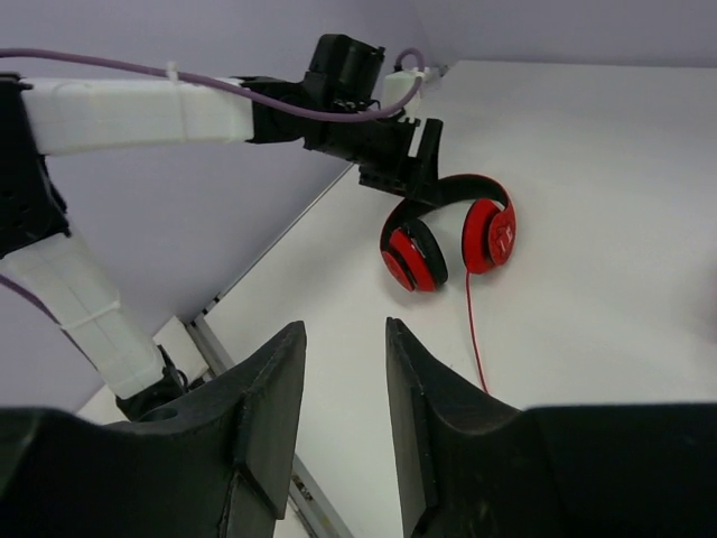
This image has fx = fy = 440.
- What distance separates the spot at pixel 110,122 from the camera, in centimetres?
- approx. 35.7 centimetres
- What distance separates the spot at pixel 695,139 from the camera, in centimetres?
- approx. 49.9 centimetres
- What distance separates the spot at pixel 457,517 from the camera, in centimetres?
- approx. 5.3 centimetres
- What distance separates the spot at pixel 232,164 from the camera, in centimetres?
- approx. 75.9 centimetres
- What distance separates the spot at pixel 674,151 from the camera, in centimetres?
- approx. 50.2 centimetres
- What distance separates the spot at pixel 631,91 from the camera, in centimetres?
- approx. 59.2 centimetres
